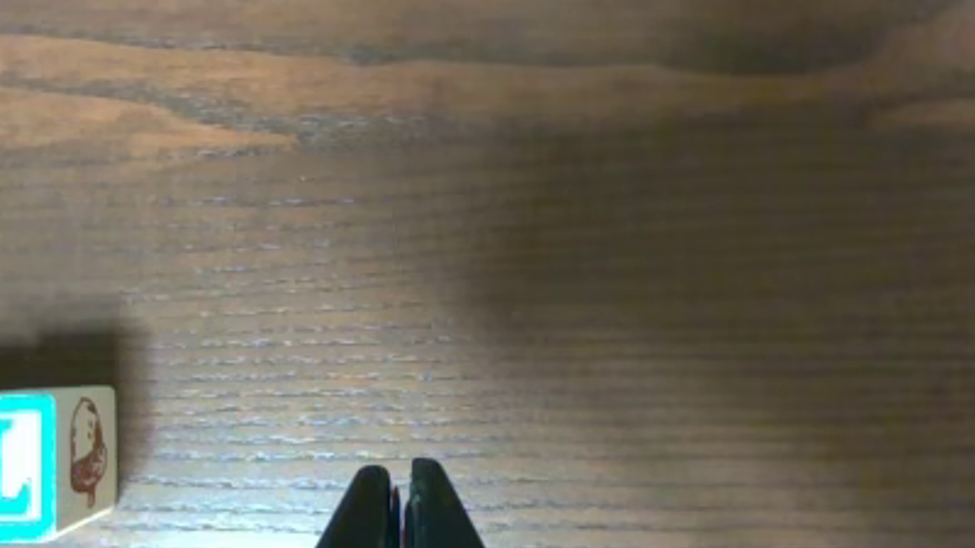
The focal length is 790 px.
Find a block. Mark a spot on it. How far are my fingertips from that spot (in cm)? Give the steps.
Where the fingertips would meet: at (383, 530), depth ≈ 9.5 cm
Block: at (20, 446), depth ≈ 16.3 cm
Ahead = object depth - fingertip depth = 16.3 - 9.5 = 6.8 cm
Right of the fingertips ≈ -7.5 cm
Down from the fingertips ≈ 0.8 cm
Distance = √(ahead² + right² + down²) = √(6.8² + (-7.5)² + 0.8²) = 10.2 cm
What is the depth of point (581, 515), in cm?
18.0
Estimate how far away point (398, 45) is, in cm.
19.9
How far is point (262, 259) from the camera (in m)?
0.195
